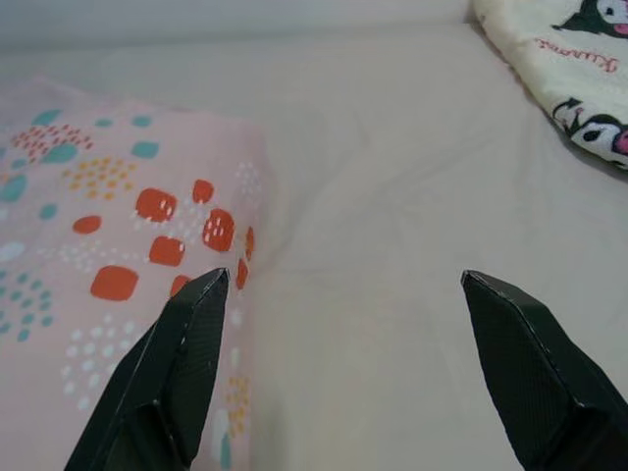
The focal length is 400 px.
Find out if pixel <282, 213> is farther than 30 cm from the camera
yep

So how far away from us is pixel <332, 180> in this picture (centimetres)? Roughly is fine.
60 cm

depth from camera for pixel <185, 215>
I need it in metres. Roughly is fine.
0.36 m

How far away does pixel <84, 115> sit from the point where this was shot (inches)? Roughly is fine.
16 in

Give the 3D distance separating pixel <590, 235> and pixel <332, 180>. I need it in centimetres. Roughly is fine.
37 cm

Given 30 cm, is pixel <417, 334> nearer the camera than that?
nope

